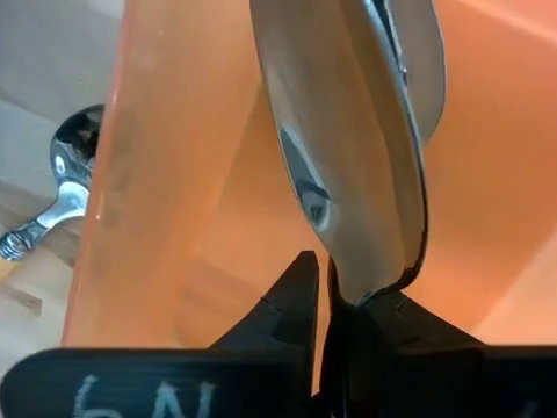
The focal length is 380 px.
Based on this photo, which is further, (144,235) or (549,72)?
(144,235)

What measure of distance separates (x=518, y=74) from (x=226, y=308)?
134 mm

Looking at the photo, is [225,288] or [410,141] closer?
[410,141]

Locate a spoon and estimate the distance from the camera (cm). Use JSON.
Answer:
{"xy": [348, 128], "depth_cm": 6.9}

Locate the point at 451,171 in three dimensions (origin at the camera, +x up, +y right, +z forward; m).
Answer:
(0.012, 0.057, 0.120)

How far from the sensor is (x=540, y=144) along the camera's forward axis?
11.1 cm

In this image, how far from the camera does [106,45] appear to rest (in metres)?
0.131

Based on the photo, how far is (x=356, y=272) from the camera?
77 mm

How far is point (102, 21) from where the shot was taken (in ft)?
0.420

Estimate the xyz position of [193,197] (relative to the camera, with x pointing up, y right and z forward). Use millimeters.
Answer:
(4, -32, 143)

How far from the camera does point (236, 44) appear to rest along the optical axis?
0.121m

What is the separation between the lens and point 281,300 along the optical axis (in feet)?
0.246

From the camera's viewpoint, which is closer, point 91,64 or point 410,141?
point 410,141

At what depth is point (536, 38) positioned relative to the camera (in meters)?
0.102

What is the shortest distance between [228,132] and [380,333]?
0.090 m

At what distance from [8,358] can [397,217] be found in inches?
8.97

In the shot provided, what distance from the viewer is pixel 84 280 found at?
0.161 m

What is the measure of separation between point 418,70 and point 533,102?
36mm
